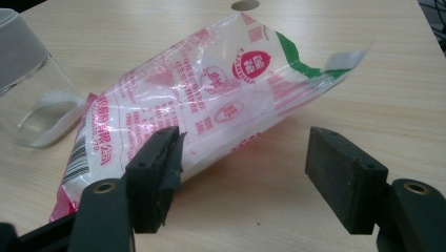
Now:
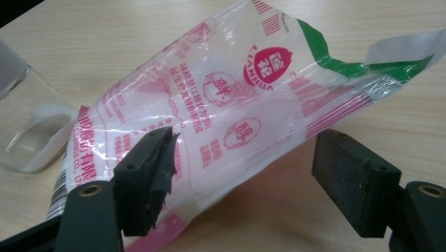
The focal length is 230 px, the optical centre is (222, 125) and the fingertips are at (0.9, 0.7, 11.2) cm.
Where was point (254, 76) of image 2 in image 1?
[240, 71]
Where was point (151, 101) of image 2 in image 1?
[158, 86]
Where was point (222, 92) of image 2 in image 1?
[215, 83]
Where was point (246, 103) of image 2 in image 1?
[233, 92]
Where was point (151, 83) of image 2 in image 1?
[160, 72]
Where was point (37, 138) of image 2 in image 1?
[46, 118]
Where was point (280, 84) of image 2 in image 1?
[260, 80]
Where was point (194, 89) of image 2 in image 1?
[192, 79]
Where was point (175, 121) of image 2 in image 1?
[176, 103]
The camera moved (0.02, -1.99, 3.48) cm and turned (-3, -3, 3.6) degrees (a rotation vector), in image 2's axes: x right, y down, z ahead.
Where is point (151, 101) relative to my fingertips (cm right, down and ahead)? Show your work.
In image 1: (158, 86)
Lens distortion: small
Without the rotation = (158, 86) rotated by (3, 3, -3.6) degrees = (168, 78)
Disparity in y = 78 − 101 = -23 px
Pixels from centre = 78 − 125 = -47 px
Depth = (focal length × move down − pixels from centre × move ahead) ÷ disparity = (230 × (-1.99) − (-47) × 3.48) ÷ (-23) = (-457.7 − (-163.56)) ÷ (-23) = -294.14 ÷ (-23) = 12.8 cm
Right of the camera = (x − centre x) × depth ÷ focal length = (151 − 222) × 12.8 ÷ 230 = -4.0 cm
Down from the camera = (y − centre y) × depth ÷ focal length = (101 − 125) × 12.8 ÷ 230 = -1.3 cm
From the fingertips = (right, down, depth) − fingertips = (-4.0, -1.3, 12.8) − (0.9, 0.7, 11.2) = (-4.9, -2.0, 1.6) cm
Between the fingers? no
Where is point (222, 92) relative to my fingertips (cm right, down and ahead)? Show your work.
In image 1: (215, 83)
Lens distortion: small
Without the rotation = (215, 83) rotated by (3, 3, -3.6) degrees = (224, 71)
Disparity in y = 71 − 92 = -21 px
Pixels from centre = 71 − 125 = -54 px
Depth = (focal length × move down − pixels from centre × move ahead) ÷ disparity = (230 × (-1.99) − (-54) × 3.48) ÷ (-21) = (-457.7 − (-187.92)) ÷ (-21) = -269.78 ÷ (-21) = 12.8 cm
Right of the camera = (x − centre x) × depth ÷ focal length = (222 − 222) × 12.8 ÷ 230 = 0.0 cm
Down from the camera = (y − centre y) × depth ÷ focal length = (92 − 125) × 12.8 ÷ 230 = -1.8 cm
From the fingertips = (right, down, depth) − fingertips = (0.0, -1.8, 12.8) − (0.9, 0.7, 11.2) = (-0.9, -2.5, 1.6) cm
Between the fingers? no
